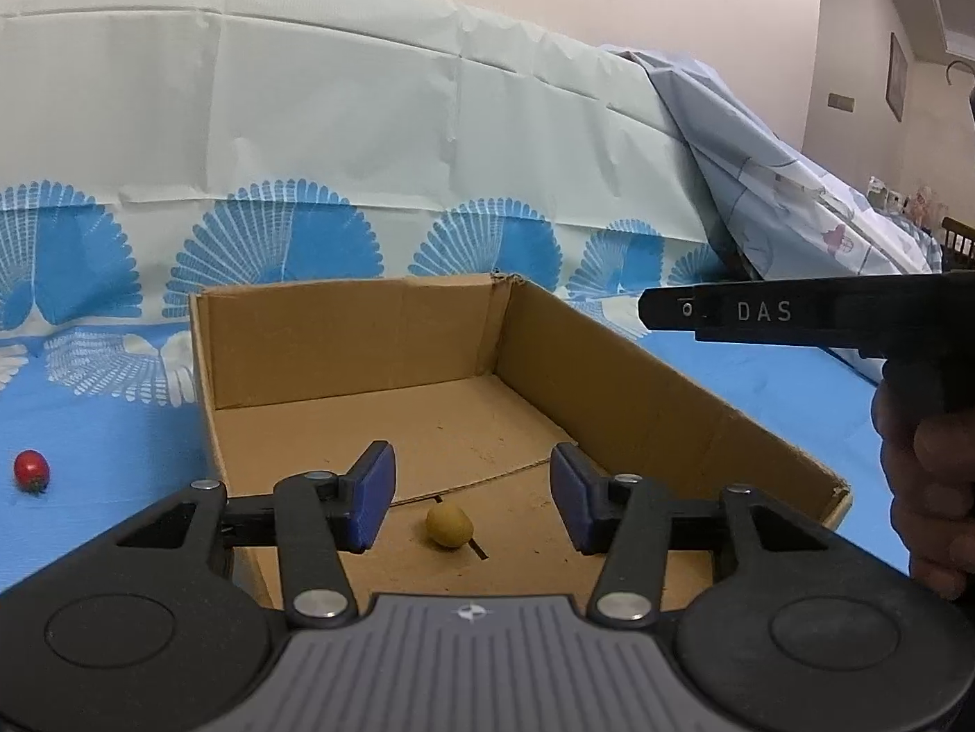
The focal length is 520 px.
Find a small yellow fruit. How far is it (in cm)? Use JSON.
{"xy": [449, 527], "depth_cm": 29.8}
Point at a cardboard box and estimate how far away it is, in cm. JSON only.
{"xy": [472, 373], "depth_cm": 50.0}
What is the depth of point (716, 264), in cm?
108.0
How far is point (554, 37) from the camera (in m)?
0.74
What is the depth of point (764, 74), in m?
1.34
